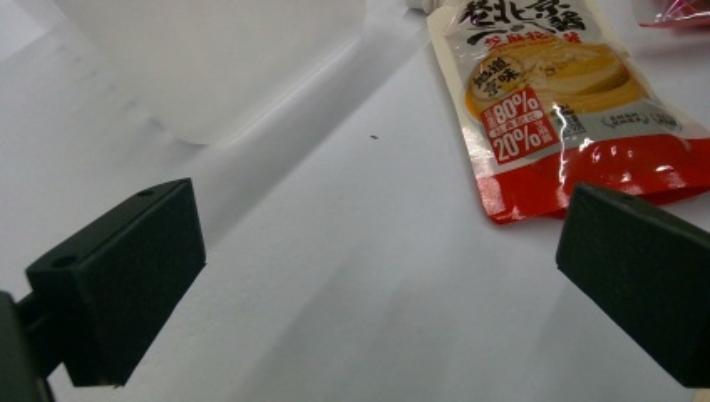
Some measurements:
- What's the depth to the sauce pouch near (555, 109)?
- Its depth is about 14.3cm.
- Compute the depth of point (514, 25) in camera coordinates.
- 17.6cm or so.
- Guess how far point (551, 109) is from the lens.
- It's about 14.4cm away.
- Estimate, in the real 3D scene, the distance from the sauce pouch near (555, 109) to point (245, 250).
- That's roughly 13.7cm.
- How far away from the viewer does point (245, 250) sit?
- The camera is 14.9cm from point (245, 250).
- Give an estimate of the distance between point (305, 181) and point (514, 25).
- About 12.7cm.
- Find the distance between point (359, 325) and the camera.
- Around 12.8cm.
